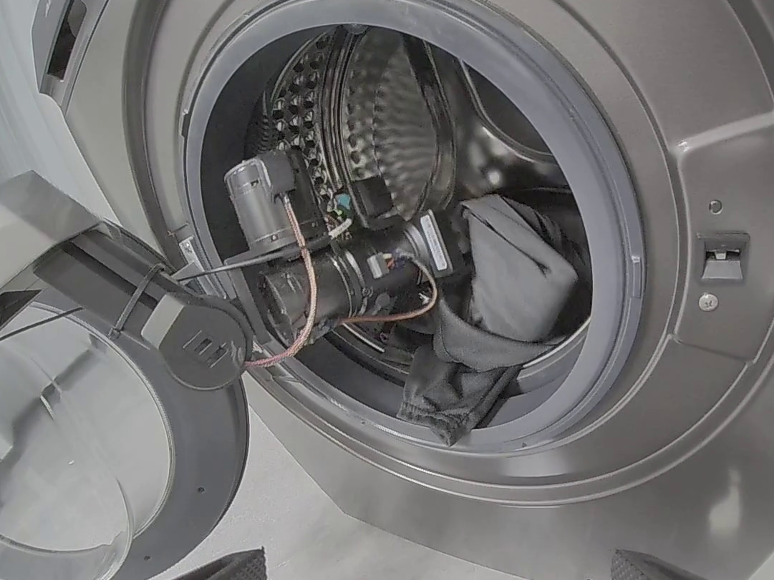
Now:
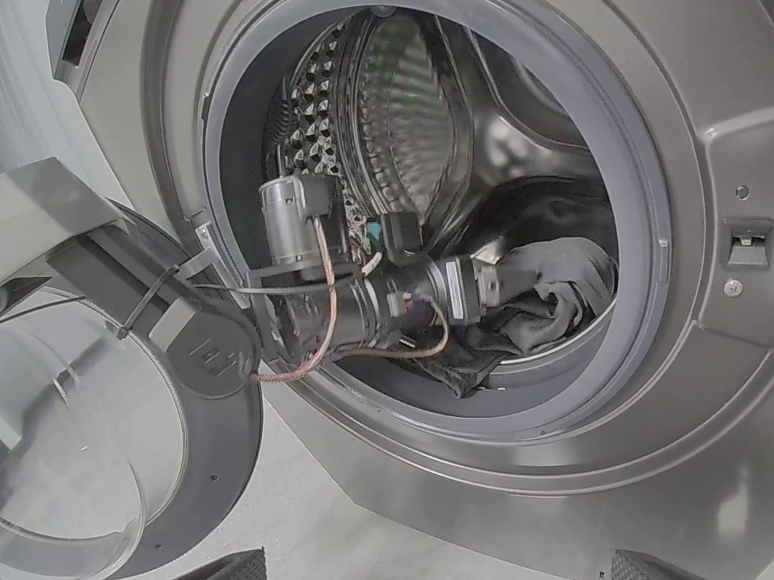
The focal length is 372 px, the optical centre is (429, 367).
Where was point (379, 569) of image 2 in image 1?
[369, 578]
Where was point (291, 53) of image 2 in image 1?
[270, 69]
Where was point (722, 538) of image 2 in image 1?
[715, 540]
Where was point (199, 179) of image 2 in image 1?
[181, 193]
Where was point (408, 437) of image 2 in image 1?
[394, 448]
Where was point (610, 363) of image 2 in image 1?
[587, 376]
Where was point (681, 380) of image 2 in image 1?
[659, 393]
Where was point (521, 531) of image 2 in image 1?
[508, 540]
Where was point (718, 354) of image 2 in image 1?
[695, 367]
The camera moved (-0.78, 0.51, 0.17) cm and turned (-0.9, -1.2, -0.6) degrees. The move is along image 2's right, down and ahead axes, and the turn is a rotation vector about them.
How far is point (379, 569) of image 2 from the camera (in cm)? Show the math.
Same point in image 1: (369, 578)
Lens distortion: too large to triangulate
Depth by eye ~ 55.1 cm
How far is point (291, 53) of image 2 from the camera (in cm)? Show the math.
Same point in image 1: (270, 69)
Lens distortion: too large to triangulate
Depth by eye ~ 17.3 cm
